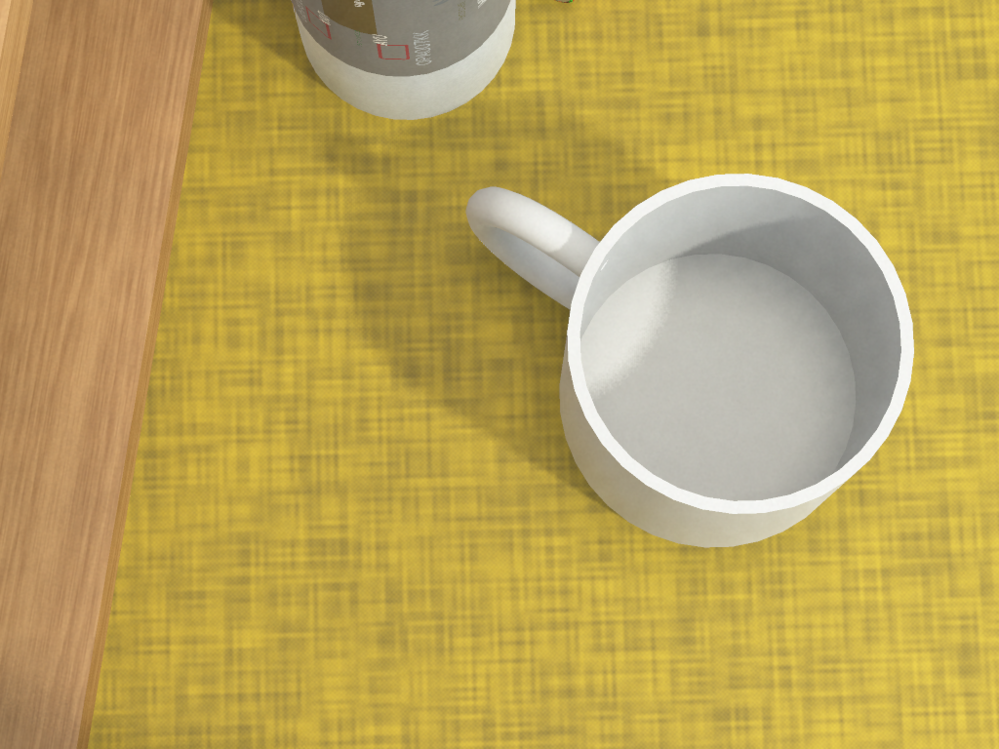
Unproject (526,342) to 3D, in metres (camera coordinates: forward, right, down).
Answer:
(0.639, 0.007, -0.009)

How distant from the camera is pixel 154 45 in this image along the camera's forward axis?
636 mm

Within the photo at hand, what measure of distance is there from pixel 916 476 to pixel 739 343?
59 mm

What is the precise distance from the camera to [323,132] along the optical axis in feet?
2.13

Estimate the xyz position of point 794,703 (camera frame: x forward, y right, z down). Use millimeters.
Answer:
(622, 78, 87)

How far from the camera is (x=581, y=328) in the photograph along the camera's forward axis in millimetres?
607

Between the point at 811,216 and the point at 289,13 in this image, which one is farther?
the point at 289,13

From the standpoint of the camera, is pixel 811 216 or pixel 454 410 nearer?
pixel 811 216

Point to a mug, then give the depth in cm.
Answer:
(716, 349), 63.4 cm

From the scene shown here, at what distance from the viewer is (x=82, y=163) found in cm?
63.1

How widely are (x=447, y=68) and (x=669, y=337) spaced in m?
0.09

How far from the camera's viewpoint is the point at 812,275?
622mm

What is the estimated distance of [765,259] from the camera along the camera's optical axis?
63.4 centimetres

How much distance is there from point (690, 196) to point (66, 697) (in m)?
0.20

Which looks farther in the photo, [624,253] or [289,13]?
[289,13]

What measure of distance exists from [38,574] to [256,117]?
13.9cm

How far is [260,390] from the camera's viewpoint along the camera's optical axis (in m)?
0.64

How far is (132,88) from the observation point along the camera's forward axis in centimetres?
63.4
